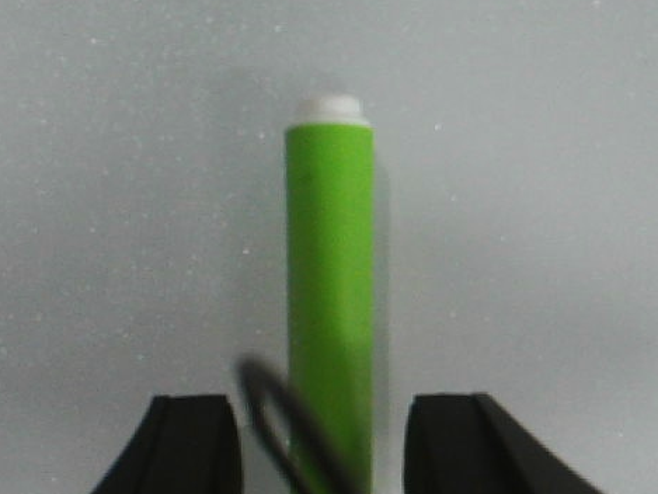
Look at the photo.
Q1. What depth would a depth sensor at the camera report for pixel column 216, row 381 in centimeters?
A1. Pixel column 216, row 381 sits about 13.3 cm away.

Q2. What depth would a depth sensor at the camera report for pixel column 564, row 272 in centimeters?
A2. Maybe 13.4 cm.

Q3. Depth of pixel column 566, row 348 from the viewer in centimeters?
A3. Pixel column 566, row 348 sits about 13.4 cm away.

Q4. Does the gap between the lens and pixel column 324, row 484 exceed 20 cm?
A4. No.

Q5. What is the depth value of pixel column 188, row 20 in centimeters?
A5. 13.2 cm or so.

